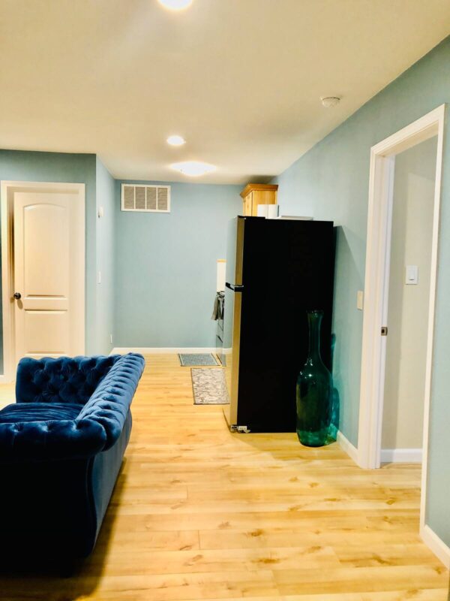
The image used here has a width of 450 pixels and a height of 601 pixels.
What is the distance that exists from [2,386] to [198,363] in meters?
2.29

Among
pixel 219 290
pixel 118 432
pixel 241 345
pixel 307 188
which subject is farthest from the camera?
pixel 219 290

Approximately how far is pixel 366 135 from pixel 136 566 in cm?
279

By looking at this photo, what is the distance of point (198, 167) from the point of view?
17.4 ft

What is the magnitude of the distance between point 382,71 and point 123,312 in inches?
189

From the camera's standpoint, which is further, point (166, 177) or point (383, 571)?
point (166, 177)

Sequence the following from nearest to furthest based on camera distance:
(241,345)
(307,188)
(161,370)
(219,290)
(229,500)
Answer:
(229,500) → (241,345) → (307,188) → (161,370) → (219,290)

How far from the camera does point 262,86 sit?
2.86 m

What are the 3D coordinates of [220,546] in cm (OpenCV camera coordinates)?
(-2, 113, 219)

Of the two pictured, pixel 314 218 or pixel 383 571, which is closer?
pixel 383 571

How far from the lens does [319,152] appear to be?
13.5ft

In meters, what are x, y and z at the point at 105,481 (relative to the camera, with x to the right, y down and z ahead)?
(-0.54, 0.82, 2.15)

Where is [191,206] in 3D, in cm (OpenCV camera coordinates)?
(-46, -129, 656)

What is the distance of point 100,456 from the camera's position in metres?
2.03

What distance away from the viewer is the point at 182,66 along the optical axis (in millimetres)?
2594

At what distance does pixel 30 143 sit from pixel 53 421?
348 cm

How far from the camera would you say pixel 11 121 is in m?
3.69

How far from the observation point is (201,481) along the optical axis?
9.35 feet

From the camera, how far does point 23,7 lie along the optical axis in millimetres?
2018

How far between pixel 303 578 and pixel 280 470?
1.05 meters

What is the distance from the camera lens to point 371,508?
2582mm

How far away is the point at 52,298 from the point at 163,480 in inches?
113

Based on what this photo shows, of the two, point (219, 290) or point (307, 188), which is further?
point (219, 290)
